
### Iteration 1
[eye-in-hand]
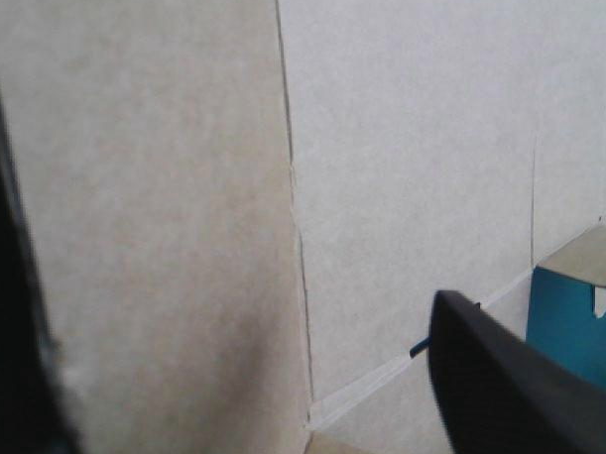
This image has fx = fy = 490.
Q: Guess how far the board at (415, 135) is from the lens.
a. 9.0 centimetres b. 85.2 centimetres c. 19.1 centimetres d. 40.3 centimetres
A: c
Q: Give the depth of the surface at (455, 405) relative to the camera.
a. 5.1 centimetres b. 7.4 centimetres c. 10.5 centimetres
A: c
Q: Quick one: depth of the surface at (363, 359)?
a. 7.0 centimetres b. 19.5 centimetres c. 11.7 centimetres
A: b
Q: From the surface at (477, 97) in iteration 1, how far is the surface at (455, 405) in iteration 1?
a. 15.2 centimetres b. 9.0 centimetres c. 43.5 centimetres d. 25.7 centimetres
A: a

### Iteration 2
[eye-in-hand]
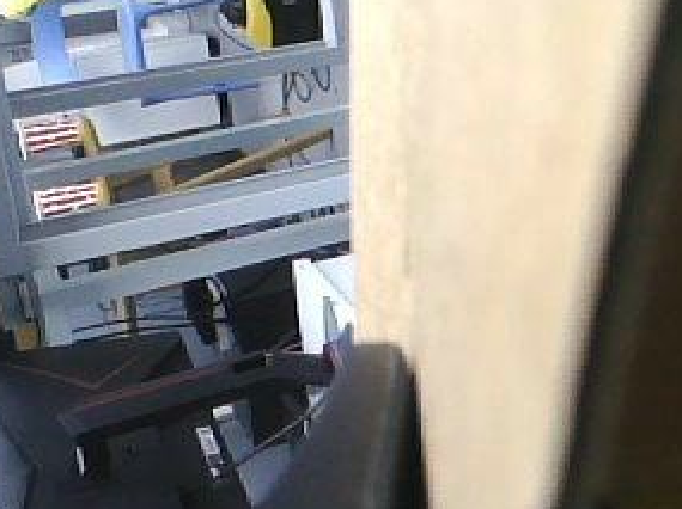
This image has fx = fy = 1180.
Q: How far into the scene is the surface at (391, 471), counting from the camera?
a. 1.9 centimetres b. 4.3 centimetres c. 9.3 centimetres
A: c
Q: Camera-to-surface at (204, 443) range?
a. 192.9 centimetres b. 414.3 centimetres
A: a
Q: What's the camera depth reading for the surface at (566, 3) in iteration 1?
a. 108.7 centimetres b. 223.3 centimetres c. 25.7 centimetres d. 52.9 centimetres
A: c

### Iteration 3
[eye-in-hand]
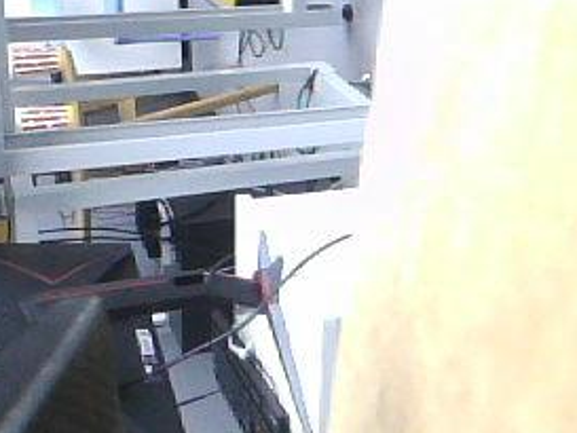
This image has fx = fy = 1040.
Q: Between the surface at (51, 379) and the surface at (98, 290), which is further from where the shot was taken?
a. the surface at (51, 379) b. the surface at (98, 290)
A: b
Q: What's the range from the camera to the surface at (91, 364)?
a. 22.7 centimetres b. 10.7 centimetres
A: b
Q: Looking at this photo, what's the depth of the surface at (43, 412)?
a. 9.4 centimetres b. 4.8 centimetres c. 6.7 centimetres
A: a

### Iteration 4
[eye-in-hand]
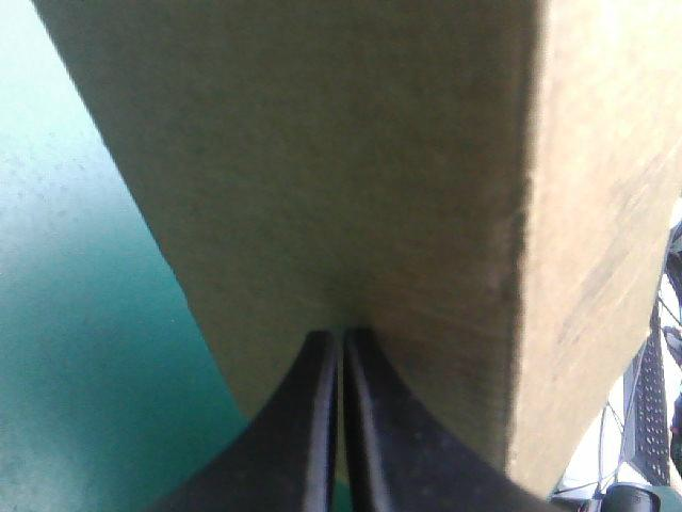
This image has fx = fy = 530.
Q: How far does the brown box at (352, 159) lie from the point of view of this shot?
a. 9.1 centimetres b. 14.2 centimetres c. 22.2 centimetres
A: a
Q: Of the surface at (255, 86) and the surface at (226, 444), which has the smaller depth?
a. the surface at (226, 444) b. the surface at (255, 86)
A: b
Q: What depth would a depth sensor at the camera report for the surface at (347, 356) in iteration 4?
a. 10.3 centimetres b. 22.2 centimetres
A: a
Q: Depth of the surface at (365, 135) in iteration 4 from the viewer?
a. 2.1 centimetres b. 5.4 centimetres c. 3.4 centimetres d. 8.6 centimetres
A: d
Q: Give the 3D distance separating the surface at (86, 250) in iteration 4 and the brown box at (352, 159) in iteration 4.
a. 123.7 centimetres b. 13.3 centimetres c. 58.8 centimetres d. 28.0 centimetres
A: d
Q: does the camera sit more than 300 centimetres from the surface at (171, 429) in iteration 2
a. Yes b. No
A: b
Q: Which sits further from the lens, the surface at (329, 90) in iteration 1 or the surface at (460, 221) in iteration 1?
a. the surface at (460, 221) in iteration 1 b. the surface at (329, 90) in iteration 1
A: a
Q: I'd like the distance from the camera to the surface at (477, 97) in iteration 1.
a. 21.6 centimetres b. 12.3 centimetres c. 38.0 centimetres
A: a
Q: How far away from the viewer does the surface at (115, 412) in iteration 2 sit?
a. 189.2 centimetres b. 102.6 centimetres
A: a
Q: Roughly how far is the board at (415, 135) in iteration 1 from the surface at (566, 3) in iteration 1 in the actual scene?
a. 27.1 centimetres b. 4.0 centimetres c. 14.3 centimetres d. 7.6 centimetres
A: c
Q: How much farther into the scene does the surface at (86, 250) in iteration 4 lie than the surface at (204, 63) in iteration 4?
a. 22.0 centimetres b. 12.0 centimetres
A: a
